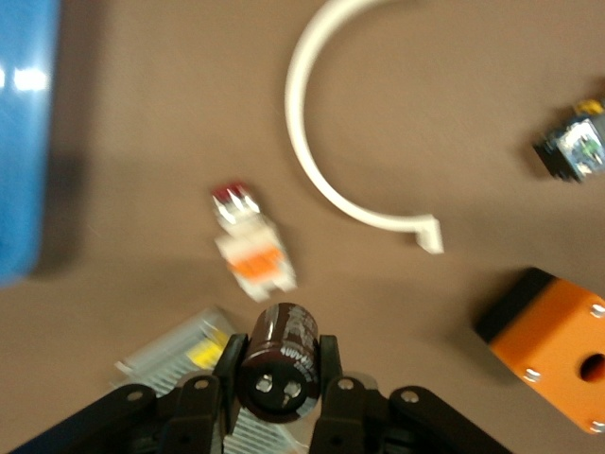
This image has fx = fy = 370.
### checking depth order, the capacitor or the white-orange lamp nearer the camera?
Looks like the capacitor.

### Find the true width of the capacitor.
Best guess: 2.8 centimeters.

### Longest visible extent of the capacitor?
Around 4.7 centimeters long.

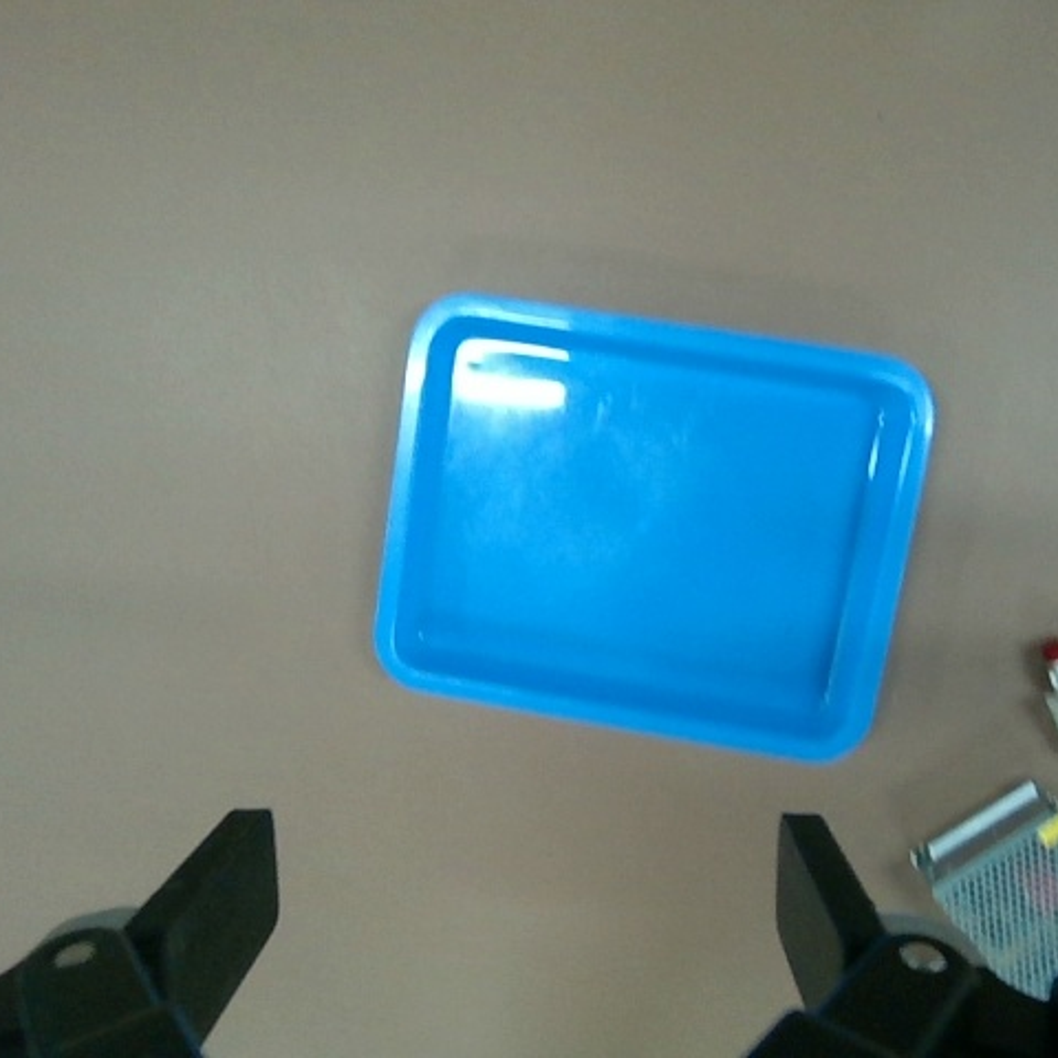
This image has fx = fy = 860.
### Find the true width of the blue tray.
Best guess: 33.5 centimeters.

